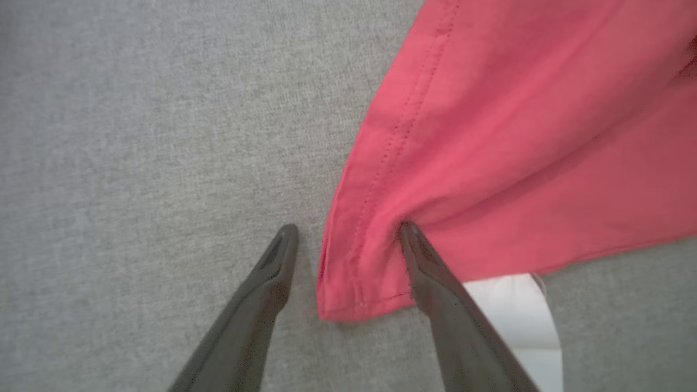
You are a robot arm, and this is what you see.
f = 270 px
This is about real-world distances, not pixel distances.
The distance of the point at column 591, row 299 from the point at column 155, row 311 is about 17.3cm.
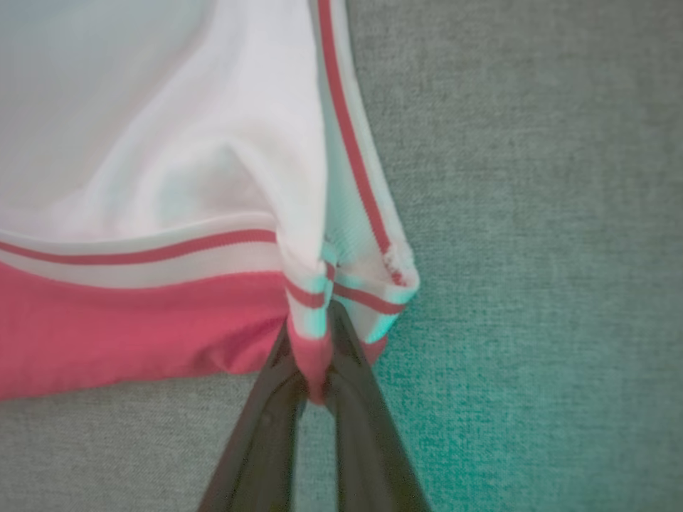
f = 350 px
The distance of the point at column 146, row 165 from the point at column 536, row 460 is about 14.4cm.
